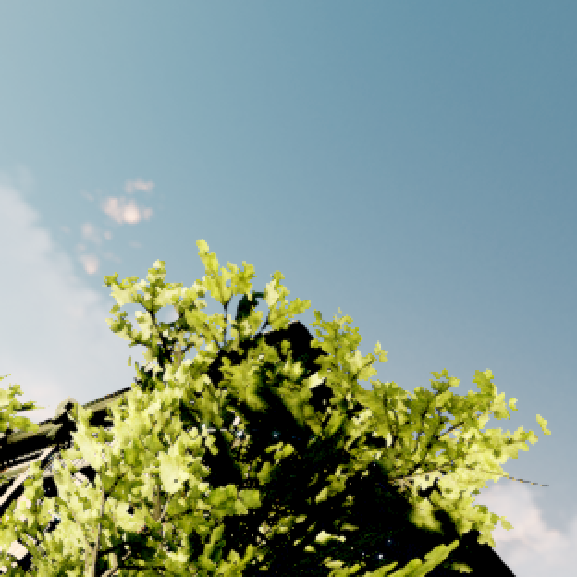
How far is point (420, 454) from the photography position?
5.31 meters

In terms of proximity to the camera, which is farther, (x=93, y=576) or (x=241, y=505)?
(x=93, y=576)

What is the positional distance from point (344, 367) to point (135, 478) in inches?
78.1

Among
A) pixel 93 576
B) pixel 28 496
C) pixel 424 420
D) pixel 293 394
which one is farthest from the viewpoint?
pixel 28 496

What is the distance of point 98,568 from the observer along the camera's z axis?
5624mm

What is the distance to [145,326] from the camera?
7.77 m

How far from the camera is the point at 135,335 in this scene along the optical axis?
7.50 m

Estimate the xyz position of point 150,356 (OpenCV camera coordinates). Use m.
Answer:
(-1.57, 0.86, 7.44)

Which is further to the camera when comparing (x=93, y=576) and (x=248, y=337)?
(x=248, y=337)

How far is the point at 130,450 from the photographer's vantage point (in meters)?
4.17

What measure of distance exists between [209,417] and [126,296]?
2.20m

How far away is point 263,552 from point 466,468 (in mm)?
2988

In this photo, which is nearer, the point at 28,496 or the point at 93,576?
the point at 93,576

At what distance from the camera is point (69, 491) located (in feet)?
15.3

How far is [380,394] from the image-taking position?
5.37 metres

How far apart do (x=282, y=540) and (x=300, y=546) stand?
29 centimetres

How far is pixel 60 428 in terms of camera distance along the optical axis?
63.0 ft

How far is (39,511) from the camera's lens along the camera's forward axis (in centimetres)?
646

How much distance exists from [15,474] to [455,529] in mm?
17813

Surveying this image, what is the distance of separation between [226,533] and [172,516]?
1392 millimetres

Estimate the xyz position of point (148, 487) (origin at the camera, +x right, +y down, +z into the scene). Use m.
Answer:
(-1.19, 1.80, 5.42)

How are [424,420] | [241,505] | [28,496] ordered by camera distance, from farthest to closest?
1. [28,496]
2. [424,420]
3. [241,505]

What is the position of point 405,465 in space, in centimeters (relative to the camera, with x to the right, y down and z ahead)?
(112, 170, 539)
